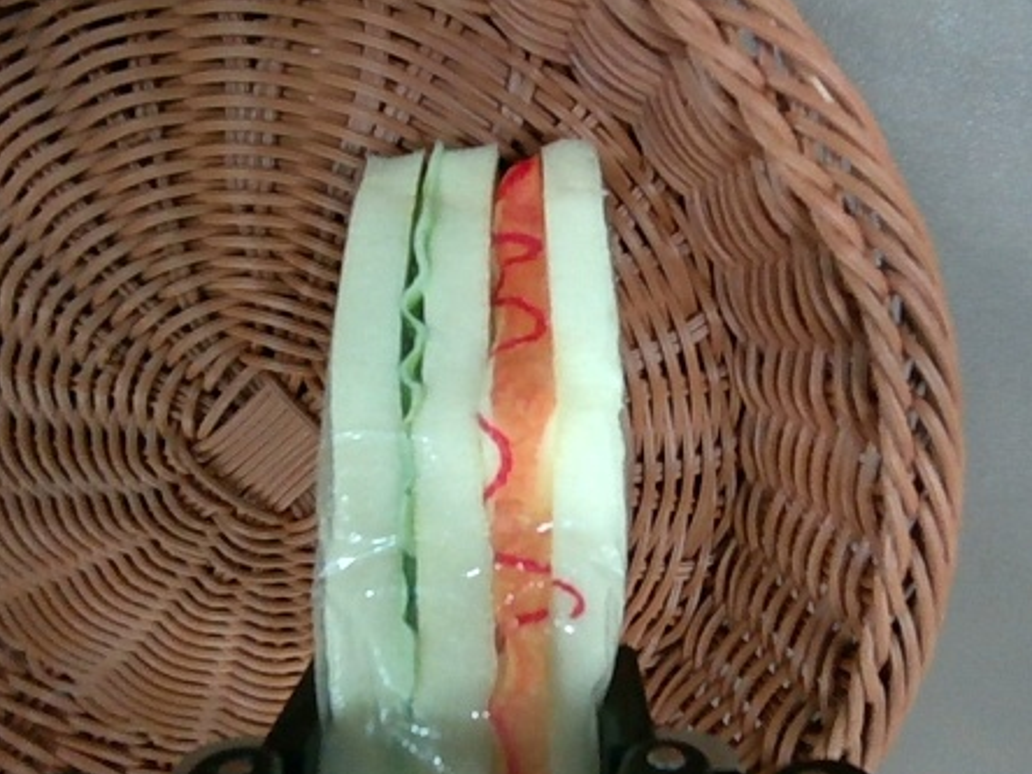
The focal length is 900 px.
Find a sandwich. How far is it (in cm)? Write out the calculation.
Position in the image: (463, 512)
Edges: (316, 508), (625, 515)
Apparent size = sqrt((625 - 316)^2 + (515 - 508)^2) = 309 px
Real size: about 4.7 cm
Depth = focal length * real size / apparent size = 900 * 4.7 / 309 = 13.7 cm
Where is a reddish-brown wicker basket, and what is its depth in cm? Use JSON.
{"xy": [56, 352], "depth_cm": 20.7}
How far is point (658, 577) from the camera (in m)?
0.22
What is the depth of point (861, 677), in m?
0.18
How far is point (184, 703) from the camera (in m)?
0.23
